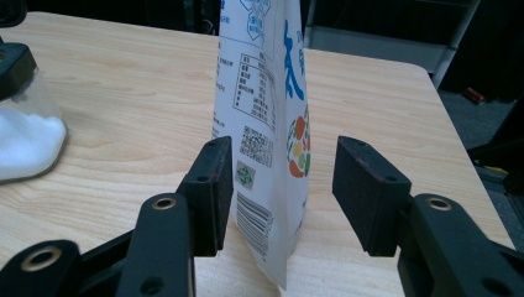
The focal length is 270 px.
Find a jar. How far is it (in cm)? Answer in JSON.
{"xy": [33, 130], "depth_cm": 21.4}
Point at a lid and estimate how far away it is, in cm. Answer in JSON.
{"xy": [16, 60], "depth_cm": 18.2}
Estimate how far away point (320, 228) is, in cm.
18.4
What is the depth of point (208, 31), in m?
1.853
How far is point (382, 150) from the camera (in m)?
0.252
